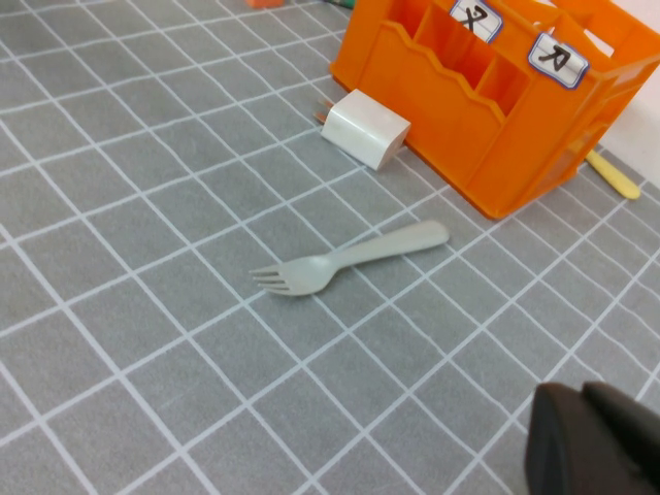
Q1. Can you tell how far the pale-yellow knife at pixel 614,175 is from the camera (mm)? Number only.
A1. 535

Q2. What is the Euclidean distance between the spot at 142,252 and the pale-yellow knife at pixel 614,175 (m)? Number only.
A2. 0.401

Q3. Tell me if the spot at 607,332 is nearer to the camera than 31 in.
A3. Yes

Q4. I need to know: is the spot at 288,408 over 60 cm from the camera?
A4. No

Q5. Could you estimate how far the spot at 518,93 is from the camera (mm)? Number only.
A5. 422

